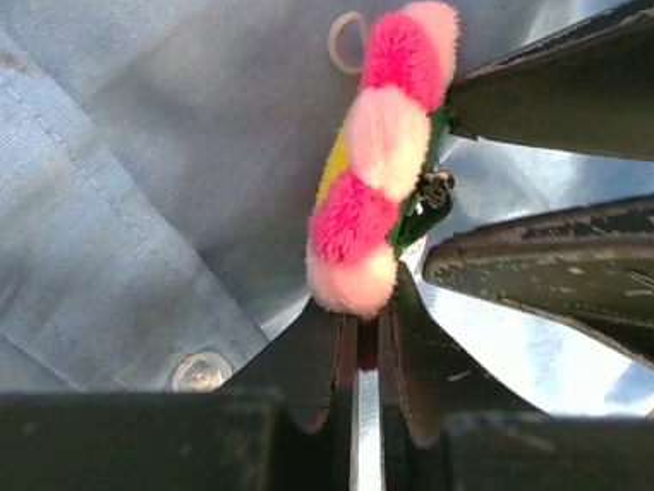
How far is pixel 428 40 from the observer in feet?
0.345

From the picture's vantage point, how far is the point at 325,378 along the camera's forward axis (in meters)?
0.085

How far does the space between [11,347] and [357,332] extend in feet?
0.170

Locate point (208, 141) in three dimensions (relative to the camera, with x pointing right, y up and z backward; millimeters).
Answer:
(-20, 17, -113)

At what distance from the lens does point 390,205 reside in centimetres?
10.3

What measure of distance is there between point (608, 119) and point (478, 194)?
0.043m

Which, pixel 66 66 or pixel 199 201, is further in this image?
pixel 199 201

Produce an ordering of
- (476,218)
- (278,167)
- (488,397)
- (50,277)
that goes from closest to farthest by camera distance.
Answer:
1. (488,397)
2. (50,277)
3. (278,167)
4. (476,218)

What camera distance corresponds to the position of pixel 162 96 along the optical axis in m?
0.104

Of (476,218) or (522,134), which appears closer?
(522,134)

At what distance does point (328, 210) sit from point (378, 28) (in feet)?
0.103

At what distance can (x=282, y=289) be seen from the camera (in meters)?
0.138

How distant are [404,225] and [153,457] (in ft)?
0.301

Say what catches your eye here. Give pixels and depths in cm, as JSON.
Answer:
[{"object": "brooch", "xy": [373, 165], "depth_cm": 10.0}]

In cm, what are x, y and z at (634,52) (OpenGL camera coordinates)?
(5.3, 3.4, -11.1)

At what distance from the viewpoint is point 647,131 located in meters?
0.128

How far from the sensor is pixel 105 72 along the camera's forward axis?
97mm

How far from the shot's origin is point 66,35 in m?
0.092
